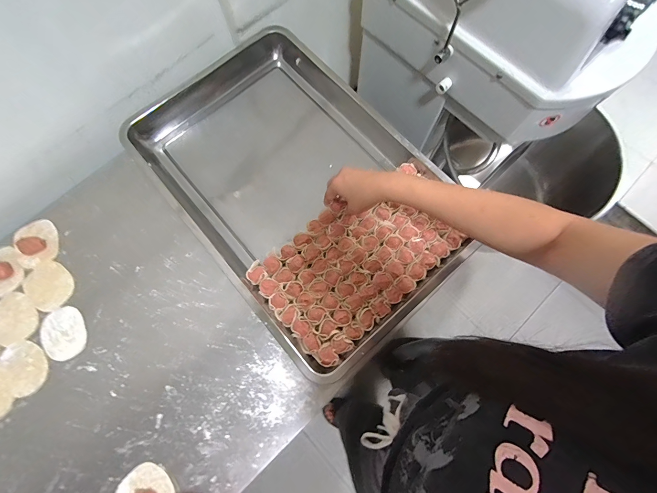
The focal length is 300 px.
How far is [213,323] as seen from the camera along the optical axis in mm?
509

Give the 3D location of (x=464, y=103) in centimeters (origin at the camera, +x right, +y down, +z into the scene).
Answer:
(29.8, -31.4, 66.6)

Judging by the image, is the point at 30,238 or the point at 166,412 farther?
the point at 30,238

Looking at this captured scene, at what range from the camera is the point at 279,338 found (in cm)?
45.6

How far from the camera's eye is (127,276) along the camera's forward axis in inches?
20.89

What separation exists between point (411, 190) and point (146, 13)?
60.0 cm

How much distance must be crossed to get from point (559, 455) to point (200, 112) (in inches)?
28.49

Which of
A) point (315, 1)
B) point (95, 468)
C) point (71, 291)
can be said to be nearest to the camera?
point (95, 468)

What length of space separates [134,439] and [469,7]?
0.885 metres

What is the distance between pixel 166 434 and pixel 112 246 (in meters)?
0.328

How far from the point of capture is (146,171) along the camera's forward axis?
0.539m

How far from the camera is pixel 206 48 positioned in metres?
0.620

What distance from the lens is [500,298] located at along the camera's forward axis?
3.979ft

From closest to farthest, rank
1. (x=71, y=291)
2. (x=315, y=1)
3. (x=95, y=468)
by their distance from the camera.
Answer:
(x=95, y=468), (x=71, y=291), (x=315, y=1)

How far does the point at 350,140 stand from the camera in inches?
23.43

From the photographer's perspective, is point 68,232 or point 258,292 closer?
point 258,292

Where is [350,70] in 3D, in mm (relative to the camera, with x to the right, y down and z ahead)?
(66, -533, 921)

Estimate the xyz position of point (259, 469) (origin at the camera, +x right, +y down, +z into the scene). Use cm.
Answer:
(-10.4, 33.4, 45.5)

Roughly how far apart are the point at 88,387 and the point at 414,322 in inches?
45.01

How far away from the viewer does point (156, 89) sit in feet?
1.971

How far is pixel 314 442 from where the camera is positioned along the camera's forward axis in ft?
3.786

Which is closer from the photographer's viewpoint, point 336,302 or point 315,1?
point 336,302

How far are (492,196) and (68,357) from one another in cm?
67.4
